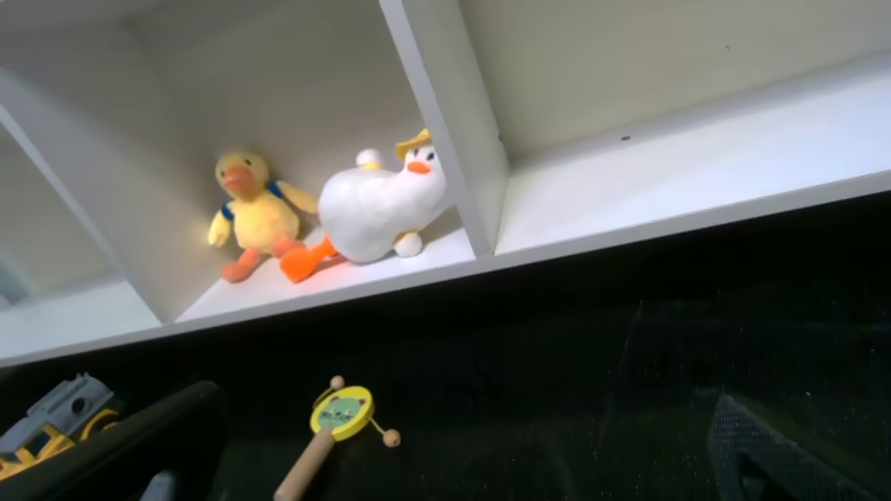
Q1. If you want to line up with the white goose plush at pixel (379, 203), is it a left or a right move? Reply in plain English.
A1. Hmm, left.

Q2. wrist camera: gripper needs up or down to point at the wooden handle? Reply in plain English.
A2. It's down.

Q3. How far am I from the small rattle drum, measured at the fingertips (inches)? Reply in plain English.
A3. I estimate 11.4 inches.

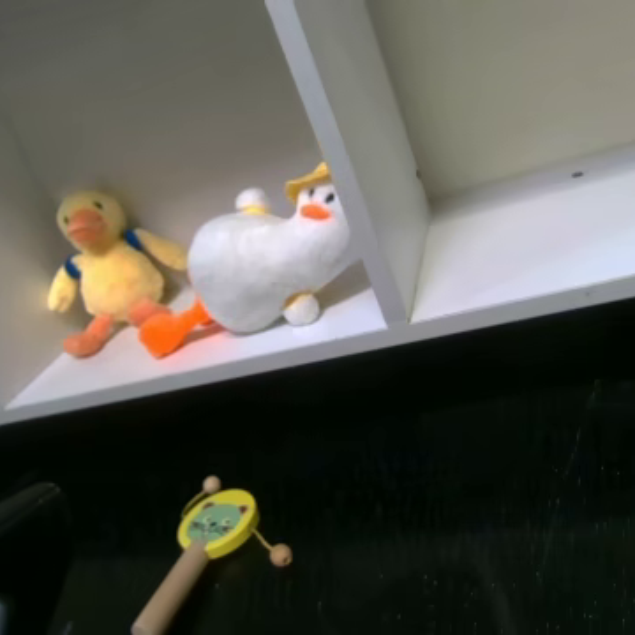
Q4. If you want to line up with the wooden handle at pixel (166, 600), is it a left or a right move? Reply in plain English.
A4. Hmm, left.

Q5. wrist camera: gripper needs up or down to point at the wooden handle at pixel (166, 600)? Reply in plain English.
A5. It's down.

Q6. How far am I from the yellow plush duck, measured at the fingertips (inches)? Reply in plain English.
A6. I estimate 16.2 inches.

